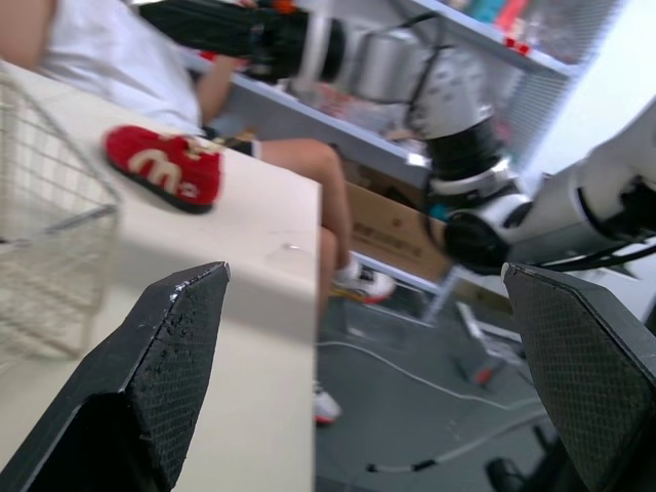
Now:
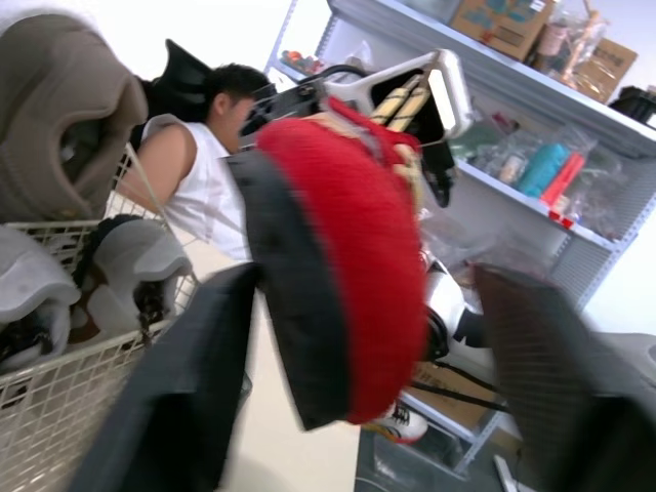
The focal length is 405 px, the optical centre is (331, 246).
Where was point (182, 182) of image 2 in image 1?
[53, 32]
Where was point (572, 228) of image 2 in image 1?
[528, 54]
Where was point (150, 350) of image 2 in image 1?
on the gripper
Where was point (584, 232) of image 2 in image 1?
[541, 57]
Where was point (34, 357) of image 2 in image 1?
out of view
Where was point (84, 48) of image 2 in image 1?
out of view
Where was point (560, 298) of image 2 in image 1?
on the gripper
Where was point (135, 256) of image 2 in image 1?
out of view
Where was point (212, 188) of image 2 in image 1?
[99, 36]
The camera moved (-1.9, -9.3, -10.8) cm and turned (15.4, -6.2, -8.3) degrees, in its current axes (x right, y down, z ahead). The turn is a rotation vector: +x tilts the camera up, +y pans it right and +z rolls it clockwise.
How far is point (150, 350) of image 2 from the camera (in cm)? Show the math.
Same point in image 1: it moves with the camera, so can't triangulate
Depth by eye ≈ 6.9 cm
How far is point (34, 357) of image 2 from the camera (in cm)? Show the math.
Same point in image 1: out of view, so can't triangulate
Depth by eye ≈ 20.2 cm
